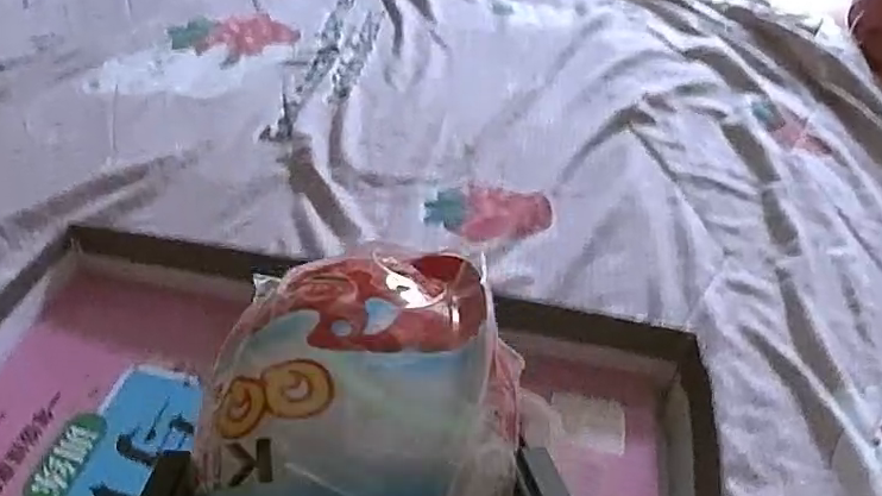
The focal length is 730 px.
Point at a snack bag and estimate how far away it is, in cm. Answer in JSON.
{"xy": [354, 453], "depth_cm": 8.7}
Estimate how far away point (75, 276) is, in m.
0.350
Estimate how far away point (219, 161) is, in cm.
43.6
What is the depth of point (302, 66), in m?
0.530
